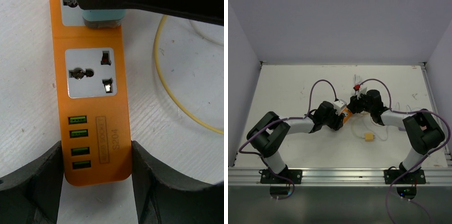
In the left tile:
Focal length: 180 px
<question>how far apart the orange power strip seen at <92, 70> and the point at <127, 15>
A) 0.04 m
B) 0.07 m</question>
<answer>B)</answer>
<question>The orange power strip seen at <92, 70> — depth?
A) 0.13 m
B) 0.19 m
C) 0.28 m
D) 0.42 m</question>
<answer>A)</answer>
<question>What depth does the camera see the point at <38, 152> at?
A) 0.07 m
B) 0.21 m
C) 0.10 m
D) 0.15 m</question>
<answer>D)</answer>
<question>How far into the scene is the point at <120, 163>, counting from the camera?
A) 0.06 m
B) 0.57 m
C) 0.27 m
D) 0.13 m</question>
<answer>D)</answer>
<question>Tell me how far into the scene the point at <44, 48> sits, measured from the camera.
A) 0.21 m
B) 0.30 m
C) 0.15 m</question>
<answer>C)</answer>
